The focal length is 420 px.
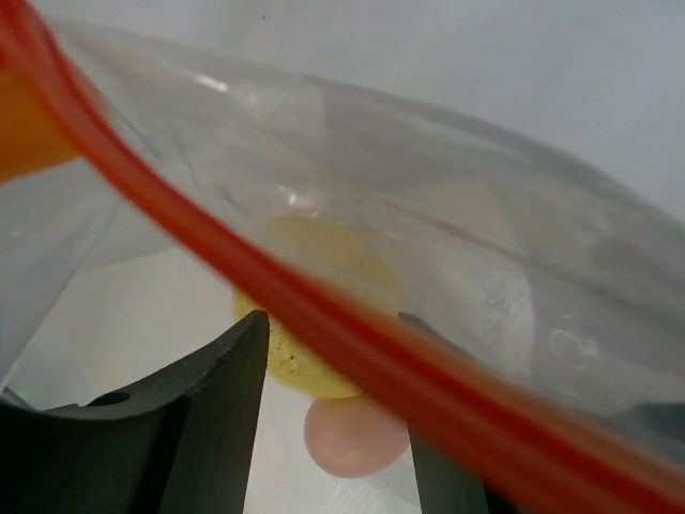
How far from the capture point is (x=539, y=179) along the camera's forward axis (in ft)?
0.657

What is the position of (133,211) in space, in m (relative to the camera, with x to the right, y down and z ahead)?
(-0.124, -0.029, 0.247)

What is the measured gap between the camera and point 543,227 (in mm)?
204

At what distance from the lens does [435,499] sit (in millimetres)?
95

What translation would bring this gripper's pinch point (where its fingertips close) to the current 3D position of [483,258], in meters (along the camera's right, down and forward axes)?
(0.074, -0.021, 0.061)

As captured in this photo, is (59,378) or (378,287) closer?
(378,287)

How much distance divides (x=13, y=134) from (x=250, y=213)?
15.1cm

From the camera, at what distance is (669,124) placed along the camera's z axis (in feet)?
0.609

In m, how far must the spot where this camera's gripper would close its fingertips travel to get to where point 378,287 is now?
0.080

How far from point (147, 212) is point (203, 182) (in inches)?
1.58

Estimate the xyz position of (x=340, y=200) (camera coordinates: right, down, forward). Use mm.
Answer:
(-1, -31, 220)

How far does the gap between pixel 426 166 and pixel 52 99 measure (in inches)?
8.51

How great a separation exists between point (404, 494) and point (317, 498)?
55 mm

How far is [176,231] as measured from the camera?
241 millimetres

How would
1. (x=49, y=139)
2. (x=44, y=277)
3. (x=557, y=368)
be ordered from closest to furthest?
(x=557, y=368)
(x=49, y=139)
(x=44, y=277)

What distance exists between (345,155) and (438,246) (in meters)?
0.066

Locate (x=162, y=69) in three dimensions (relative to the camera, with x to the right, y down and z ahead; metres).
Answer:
(-0.097, -0.103, 0.224)

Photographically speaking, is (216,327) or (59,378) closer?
(216,327)

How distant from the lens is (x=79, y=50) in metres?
0.233

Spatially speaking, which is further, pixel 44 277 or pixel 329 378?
pixel 44 277

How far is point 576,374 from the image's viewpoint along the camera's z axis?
0.212 m

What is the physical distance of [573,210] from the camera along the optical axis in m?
0.200

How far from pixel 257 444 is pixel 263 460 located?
1.1cm

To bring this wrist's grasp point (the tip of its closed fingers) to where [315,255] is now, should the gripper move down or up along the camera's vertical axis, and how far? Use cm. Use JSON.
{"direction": "up", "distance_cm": 2.3}

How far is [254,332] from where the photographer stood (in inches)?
4.77

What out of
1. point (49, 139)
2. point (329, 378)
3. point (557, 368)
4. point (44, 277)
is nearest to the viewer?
point (329, 378)

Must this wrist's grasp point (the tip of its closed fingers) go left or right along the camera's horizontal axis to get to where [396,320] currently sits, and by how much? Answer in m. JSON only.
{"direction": "right", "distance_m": 0.033}
